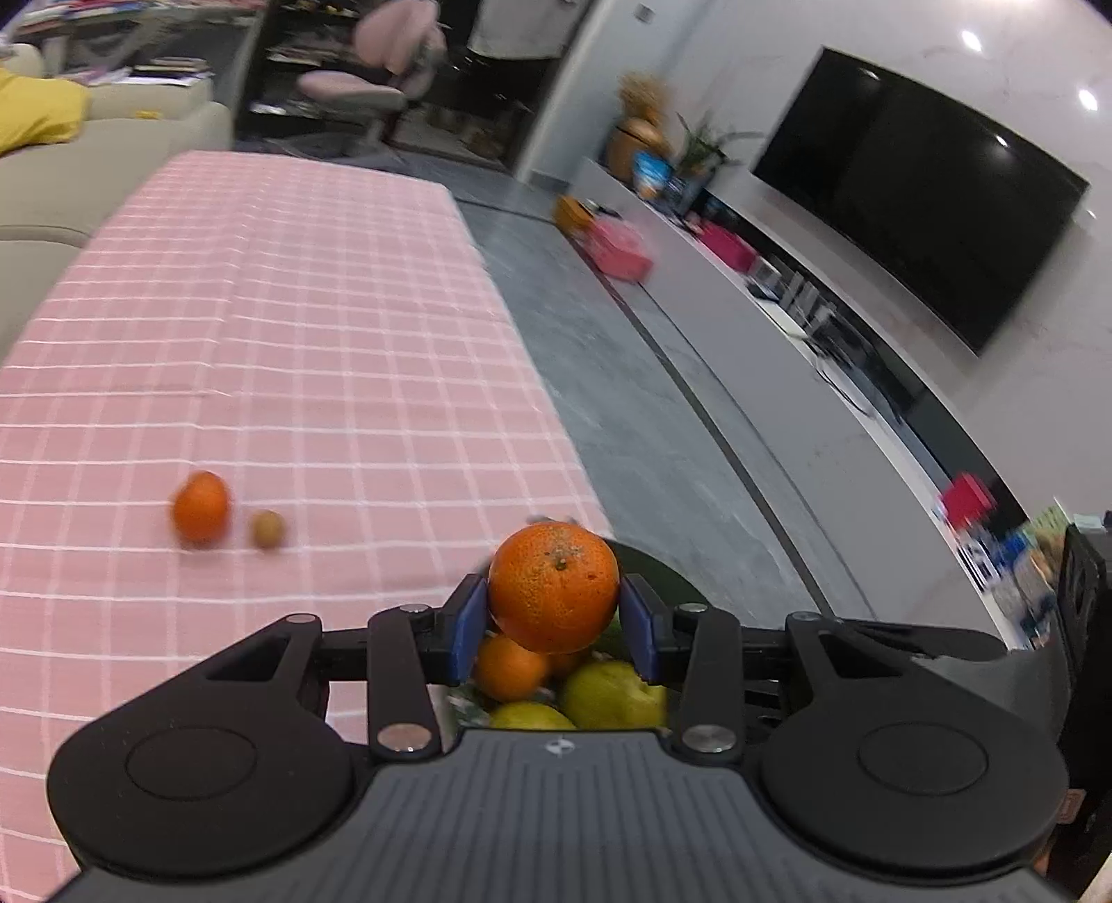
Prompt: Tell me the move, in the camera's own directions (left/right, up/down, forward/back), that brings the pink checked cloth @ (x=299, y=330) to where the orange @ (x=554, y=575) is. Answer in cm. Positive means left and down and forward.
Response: [-25.8, +16.3, -31.9]

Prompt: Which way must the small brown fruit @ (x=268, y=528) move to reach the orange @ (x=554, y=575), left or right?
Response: right

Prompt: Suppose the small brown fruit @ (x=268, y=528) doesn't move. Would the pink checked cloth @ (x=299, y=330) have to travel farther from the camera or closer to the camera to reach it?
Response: closer

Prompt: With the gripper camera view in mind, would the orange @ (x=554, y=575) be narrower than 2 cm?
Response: no

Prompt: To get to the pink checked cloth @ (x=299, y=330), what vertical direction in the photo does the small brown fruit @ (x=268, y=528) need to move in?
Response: up

